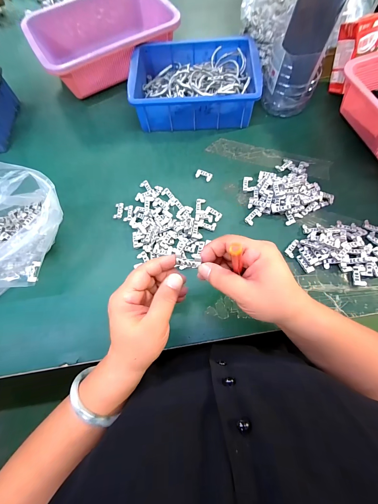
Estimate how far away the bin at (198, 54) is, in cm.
46.5
